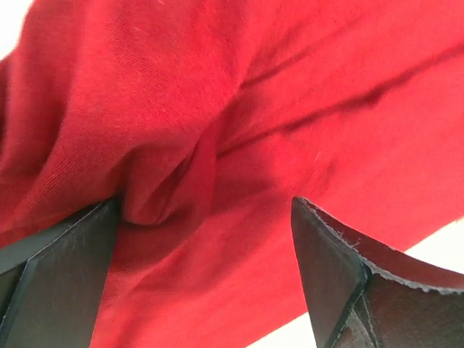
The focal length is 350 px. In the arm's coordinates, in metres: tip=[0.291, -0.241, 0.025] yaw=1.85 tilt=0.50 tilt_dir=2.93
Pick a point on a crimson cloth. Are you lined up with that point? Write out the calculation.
Crimson cloth: at (208, 74)
Going straight down, the gripper lands at: (203, 203)
Error right in the image ≈ 0.001 m
Error up in the image ≈ 0.057 m
Image right, in the arm's axes = (cos(yaw), sin(yaw)) = (cos(1.85), sin(1.85)) = (-0.276, 0.961)
Image up, in the arm's axes = (-sin(yaw), cos(yaw)) = (-0.961, -0.276)
Move = error right * image right + error up * image up = 0.001 * (-0.276, 0.961) + 0.057 * (-0.961, -0.276) = (-0.055, -0.015) m
Goal = tip + move = (0.291, -0.241) + (-0.055, -0.015) = (0.236, -0.256) m
Length of the move = sqrt((-0.055)^2 + (-0.015)^2) = 0.057 m
Lined up (within 0.02 m)? 0.057 >= 0.02, so no
